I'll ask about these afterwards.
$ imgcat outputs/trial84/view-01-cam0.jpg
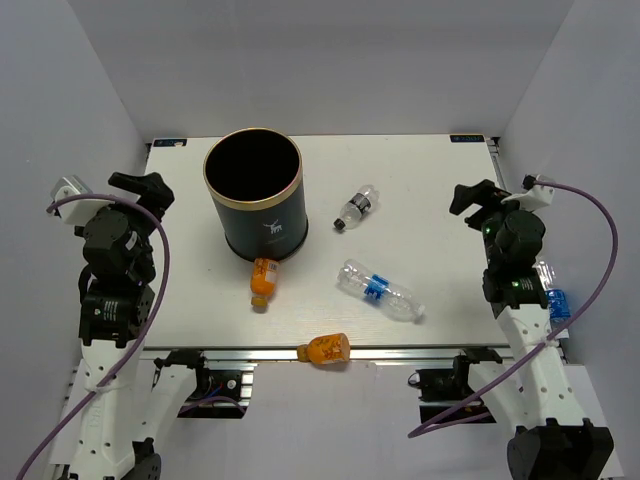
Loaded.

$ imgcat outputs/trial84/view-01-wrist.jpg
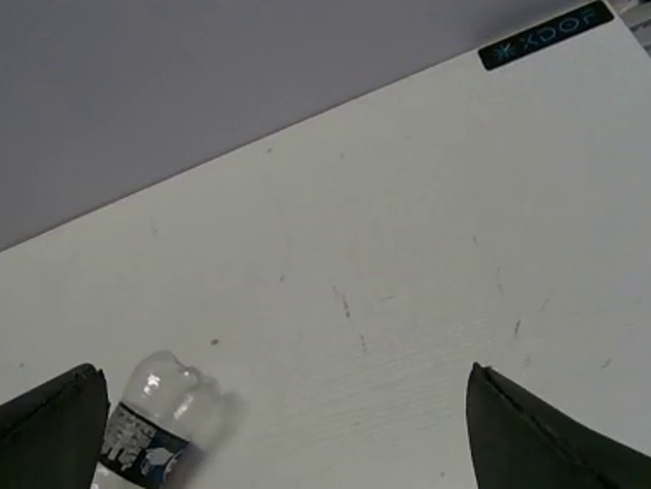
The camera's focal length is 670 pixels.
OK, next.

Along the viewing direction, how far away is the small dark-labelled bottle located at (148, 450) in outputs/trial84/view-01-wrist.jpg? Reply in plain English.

Close to 43.0 cm.

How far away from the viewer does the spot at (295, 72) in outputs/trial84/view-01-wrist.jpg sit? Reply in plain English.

Looks like 61.3 cm.

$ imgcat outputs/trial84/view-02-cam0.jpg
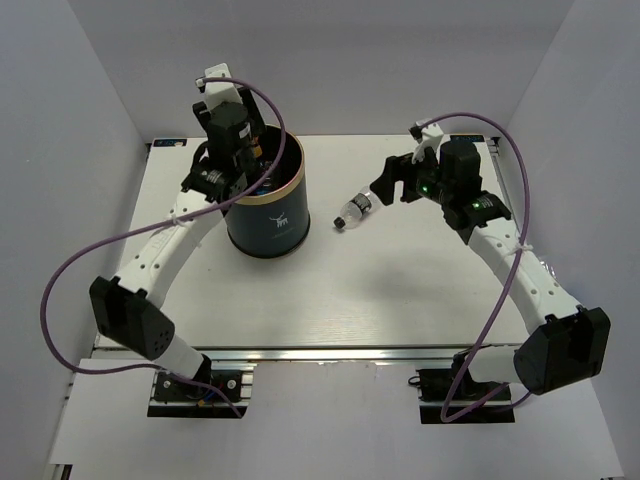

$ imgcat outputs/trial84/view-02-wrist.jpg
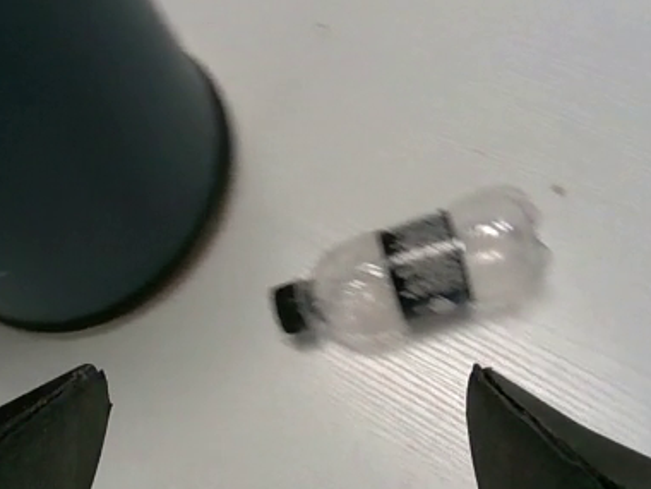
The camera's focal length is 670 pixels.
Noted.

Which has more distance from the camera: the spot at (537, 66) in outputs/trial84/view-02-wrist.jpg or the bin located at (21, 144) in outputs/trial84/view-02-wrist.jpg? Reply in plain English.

I'd go with the spot at (537, 66) in outputs/trial84/view-02-wrist.jpg.

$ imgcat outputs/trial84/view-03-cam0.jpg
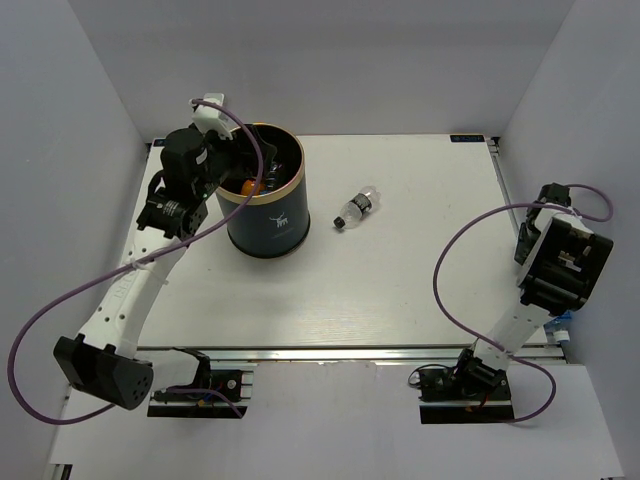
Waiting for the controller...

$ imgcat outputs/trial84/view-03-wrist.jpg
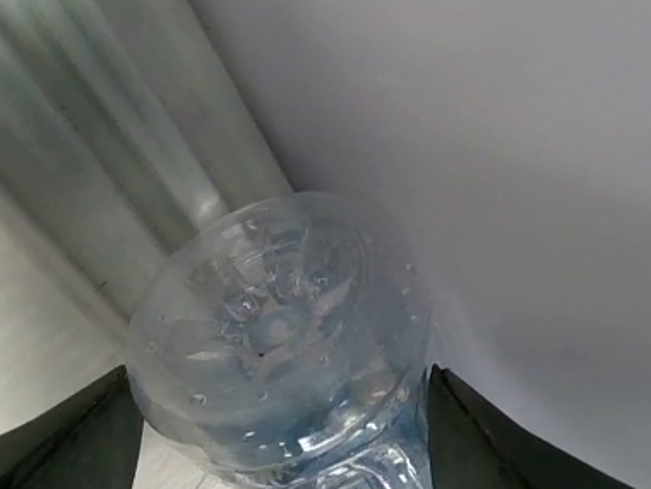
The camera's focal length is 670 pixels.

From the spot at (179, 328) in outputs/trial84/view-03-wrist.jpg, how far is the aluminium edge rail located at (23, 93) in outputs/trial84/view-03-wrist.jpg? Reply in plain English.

About 5.5 cm.

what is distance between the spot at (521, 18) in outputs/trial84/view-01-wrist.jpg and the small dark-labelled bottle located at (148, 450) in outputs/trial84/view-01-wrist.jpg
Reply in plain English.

approx 47.1 cm

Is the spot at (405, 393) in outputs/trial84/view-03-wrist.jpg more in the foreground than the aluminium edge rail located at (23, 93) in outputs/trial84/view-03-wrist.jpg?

no

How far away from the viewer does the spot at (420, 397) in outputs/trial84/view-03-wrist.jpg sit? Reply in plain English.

I'd estimate 14.6 cm.

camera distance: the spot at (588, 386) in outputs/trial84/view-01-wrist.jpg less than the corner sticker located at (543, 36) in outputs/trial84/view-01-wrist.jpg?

yes

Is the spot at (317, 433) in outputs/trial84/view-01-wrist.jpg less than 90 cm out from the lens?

yes

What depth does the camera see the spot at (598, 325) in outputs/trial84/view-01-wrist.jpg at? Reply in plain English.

It's 41.5 cm away.

